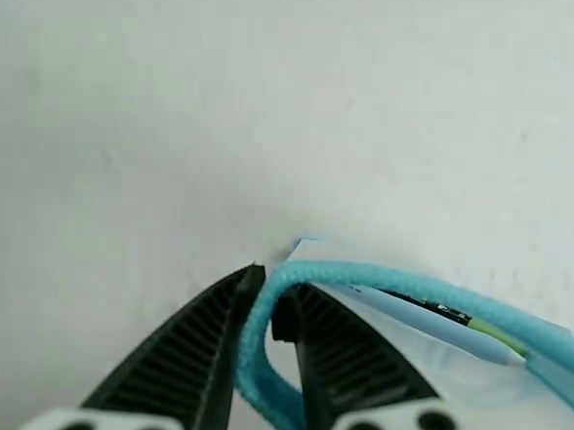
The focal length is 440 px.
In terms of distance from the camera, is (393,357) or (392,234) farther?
(392,234)

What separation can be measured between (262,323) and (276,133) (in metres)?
0.168

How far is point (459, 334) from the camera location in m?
0.258

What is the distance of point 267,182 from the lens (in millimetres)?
267

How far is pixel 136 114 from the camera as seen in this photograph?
0.259m

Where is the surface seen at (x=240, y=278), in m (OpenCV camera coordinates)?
(-0.014, 0.019, 0.131)

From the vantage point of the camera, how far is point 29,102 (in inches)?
10.01

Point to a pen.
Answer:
(450,314)

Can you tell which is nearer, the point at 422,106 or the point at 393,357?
the point at 393,357

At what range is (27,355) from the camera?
26.0cm

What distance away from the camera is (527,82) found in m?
0.277

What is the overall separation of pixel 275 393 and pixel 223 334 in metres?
0.020

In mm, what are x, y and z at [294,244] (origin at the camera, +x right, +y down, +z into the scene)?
(4, 18, 270)

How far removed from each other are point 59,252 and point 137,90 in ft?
0.344

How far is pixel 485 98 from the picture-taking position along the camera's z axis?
275 millimetres

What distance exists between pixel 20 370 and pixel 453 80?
31.2 cm

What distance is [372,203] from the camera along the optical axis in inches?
10.74

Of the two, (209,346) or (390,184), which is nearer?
(209,346)
